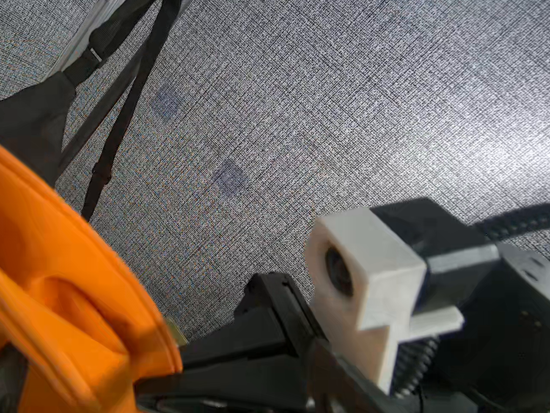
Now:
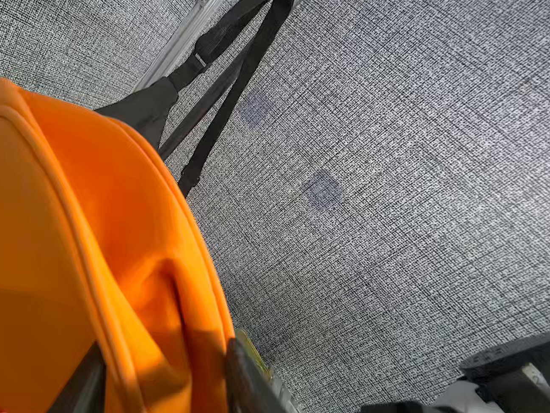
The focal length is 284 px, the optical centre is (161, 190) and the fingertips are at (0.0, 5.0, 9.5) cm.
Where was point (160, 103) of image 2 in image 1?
[56, 99]
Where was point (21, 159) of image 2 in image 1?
out of view
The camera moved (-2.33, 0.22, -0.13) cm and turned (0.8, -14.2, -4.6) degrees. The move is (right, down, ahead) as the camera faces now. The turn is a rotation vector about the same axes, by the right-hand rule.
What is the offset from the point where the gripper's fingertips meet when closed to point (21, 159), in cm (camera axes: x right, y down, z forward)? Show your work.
Match in image 1: out of view, so can't triangulate
Depth by eye ≈ 9.3 cm
Right of the camera = (x - centre x) · depth / focal length = (21 - 161) · 9.3 / 284 = -4.6 cm
Down from the camera = (y - centre y) · depth / focal length = (159 - 190) · 9.3 / 284 = -1.0 cm
Offset = (right, down, depth) - fingertips = (-4.6, -1.0, 9.3) - (0.0, 5.0, 9.5) = (-4.6, -6.0, -0.2) cm
Between the fingers? no
